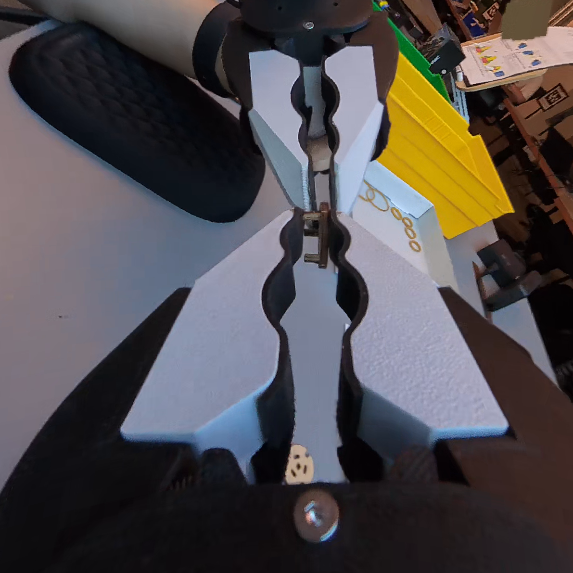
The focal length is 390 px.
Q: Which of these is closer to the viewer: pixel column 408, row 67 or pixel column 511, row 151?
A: pixel column 408, row 67
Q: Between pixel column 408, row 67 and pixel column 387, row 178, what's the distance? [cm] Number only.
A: 21.9
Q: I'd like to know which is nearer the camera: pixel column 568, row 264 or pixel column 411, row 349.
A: pixel column 411, row 349
